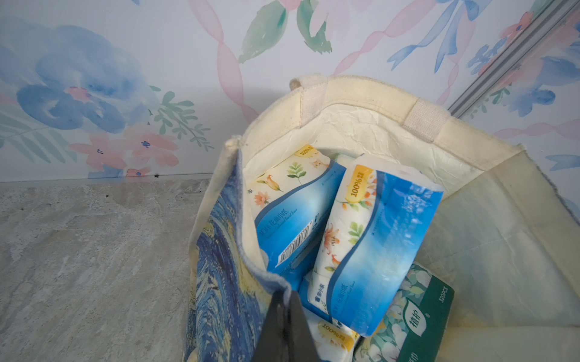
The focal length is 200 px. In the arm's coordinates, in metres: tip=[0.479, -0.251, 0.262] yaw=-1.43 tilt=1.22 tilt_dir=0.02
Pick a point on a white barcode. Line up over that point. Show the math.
White barcode: pixel (307, 230)
Spot straight below the gripper: (228, 350)
Gap right in the picture ≈ 0.037 m
Gap up in the picture ≈ 0.067 m
Picture right, in the arm's axes = (cos(yaw), sin(yaw)) = (cos(-1.43), sin(-1.43)) = (0.140, -0.990)
Picture up, in the arm's axes = (-sin(yaw), cos(yaw)) = (0.990, 0.140)
Move = gap right * picture right + gap up * picture up = 0.037 * (0.140, -0.990) + 0.067 * (0.990, 0.140) = (0.072, -0.027) m
New position = tip + move = (0.479, -0.251) + (0.072, -0.027) = (0.551, -0.278) m
Length of the move = sqrt(0.072^2 + (-0.027)^2) = 0.077 m
Lined up before moving (within 0.02 m)? 0.077 >= 0.02, so no
